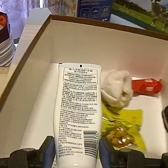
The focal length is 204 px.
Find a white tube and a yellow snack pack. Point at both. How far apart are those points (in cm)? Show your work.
White tube: pixel (78, 110), depth: about 16.1 cm
Yellow snack pack: pixel (123, 129), depth: about 30.5 cm
Gap in the image plane: about 8.1 cm
Depth gap = 30.5 - 16.1 = 14.4 cm
Total distance = sqrt(gap in the image plane^2 + depth gap^2) = sqrt(8.1^2 + 14.4^2) = 16.5 cm
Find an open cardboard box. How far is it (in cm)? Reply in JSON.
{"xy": [110, 50], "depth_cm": 37.3}
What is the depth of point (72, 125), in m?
0.153
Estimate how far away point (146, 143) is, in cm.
31.0
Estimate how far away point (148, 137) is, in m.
0.318
